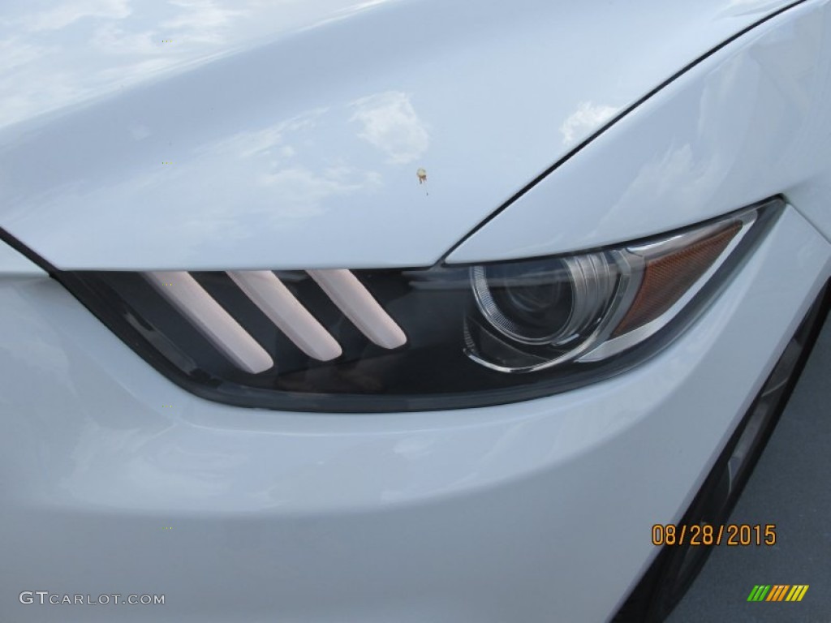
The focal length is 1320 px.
Straight-line distance, the black headlight housing at (x=422, y=322) to the white led light bar at (x=211, y=319): 15.5 cm.
Straight-line distance, the point at (x=700, y=382) to the point at (x=564, y=491): 14.0 cm.
Straight-line distance, the point at (x=430, y=172) to the point at (x=73, y=367): 29.0 cm.
The white led light bar at (x=211, y=319) is at a depth of 95.9 cm.
The distance from the camera to the black headlight housing at (x=422, y=322) is 97.7 cm.
The depth at the point at (x=700, y=382) is 100.8 cm.
